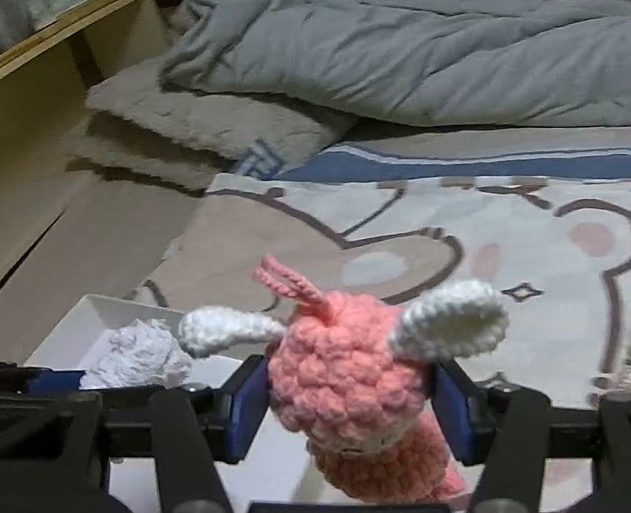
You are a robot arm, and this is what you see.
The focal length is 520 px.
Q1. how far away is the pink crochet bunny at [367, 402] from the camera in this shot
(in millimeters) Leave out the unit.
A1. 123

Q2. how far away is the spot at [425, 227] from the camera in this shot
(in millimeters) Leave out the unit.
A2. 535

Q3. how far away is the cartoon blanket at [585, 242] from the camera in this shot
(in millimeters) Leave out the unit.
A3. 435

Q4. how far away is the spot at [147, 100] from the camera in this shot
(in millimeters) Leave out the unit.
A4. 767

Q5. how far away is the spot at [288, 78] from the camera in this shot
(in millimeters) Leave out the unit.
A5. 714

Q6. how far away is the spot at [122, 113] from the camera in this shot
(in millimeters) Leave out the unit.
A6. 768

